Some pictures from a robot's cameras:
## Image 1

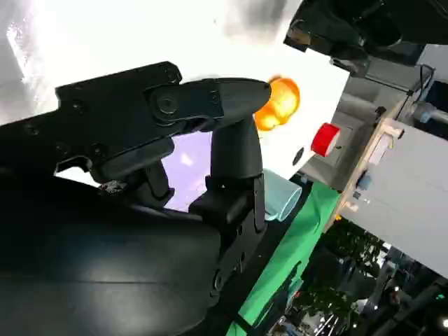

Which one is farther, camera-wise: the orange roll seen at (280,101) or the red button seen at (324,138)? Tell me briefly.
Probably the red button.

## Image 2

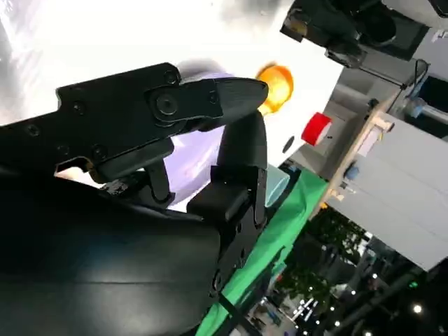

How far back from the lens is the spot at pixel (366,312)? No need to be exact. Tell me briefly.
Close to 404 centimeters.

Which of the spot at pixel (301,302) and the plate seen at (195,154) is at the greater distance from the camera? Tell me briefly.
The spot at pixel (301,302) sits farther back.

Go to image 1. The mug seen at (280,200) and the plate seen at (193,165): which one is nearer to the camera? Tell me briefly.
The plate.

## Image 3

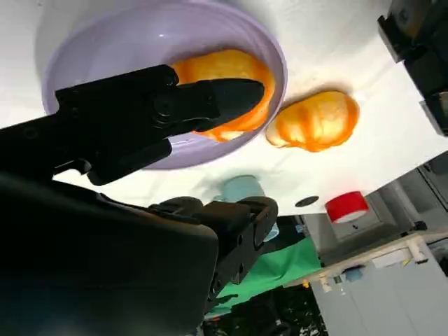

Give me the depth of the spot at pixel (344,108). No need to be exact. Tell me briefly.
Maybe 29 centimeters.

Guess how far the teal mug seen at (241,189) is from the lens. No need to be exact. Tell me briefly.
The teal mug seen at (241,189) sits about 42 centimeters away.

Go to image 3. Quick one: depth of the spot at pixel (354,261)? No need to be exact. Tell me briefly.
I'd say 195 centimeters.

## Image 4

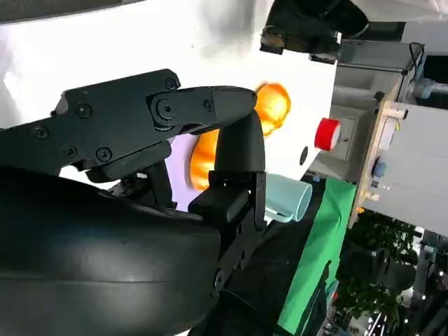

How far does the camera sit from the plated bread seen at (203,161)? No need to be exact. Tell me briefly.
Around 33 centimeters.

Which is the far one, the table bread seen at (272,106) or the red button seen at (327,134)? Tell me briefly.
The red button, it's more distant.

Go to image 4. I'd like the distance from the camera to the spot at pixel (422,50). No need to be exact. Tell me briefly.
The depth is 234 centimeters.

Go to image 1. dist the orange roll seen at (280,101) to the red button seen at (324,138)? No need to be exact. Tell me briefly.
Around 43 centimeters.

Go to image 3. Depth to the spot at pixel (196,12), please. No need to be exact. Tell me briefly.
18 centimeters.

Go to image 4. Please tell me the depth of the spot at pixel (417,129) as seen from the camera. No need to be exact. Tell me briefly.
About 206 centimeters from the camera.

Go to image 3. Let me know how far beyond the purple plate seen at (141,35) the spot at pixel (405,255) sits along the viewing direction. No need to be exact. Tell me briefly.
About 164 centimeters.

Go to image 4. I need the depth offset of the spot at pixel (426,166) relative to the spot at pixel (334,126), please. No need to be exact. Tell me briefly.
The gap is 138 centimeters.

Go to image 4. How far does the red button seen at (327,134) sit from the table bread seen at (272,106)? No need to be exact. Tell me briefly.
About 43 centimeters.

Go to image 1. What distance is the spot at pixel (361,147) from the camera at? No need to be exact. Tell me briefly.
Roughly 217 centimeters from the viewpoint.

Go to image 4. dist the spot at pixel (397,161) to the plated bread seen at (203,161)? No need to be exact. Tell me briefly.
Looks like 242 centimeters.

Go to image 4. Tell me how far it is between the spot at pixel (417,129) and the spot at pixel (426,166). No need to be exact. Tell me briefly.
About 34 centimeters, straight-line.

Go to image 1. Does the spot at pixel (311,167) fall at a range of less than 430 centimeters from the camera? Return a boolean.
true

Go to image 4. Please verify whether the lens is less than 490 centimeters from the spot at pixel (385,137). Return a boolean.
true

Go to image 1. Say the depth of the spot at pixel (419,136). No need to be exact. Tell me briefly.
203 centimeters from the camera.

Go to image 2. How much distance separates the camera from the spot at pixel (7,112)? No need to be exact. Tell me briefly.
Depth: 19 centimeters.

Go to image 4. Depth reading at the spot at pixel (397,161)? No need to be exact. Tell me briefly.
I'd say 226 centimeters.

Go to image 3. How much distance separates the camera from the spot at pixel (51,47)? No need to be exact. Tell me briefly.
Roughly 19 centimeters.

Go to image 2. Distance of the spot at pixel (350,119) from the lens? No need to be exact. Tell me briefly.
Around 217 centimeters.

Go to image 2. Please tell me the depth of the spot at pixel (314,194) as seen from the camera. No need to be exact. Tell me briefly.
122 centimeters or so.

